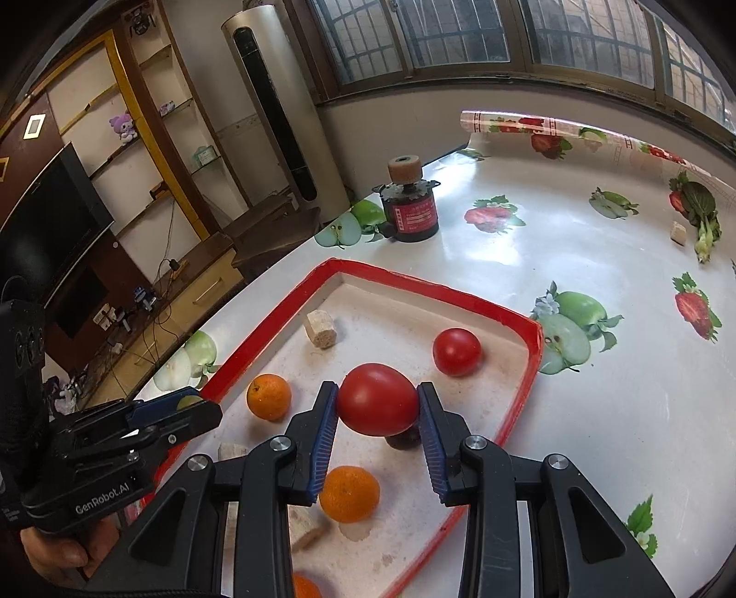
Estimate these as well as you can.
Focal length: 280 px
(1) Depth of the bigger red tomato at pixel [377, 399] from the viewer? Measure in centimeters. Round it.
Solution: Roughly 11 centimeters from the viewpoint.
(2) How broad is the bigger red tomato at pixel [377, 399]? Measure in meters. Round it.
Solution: I'd say 0.03 meters.
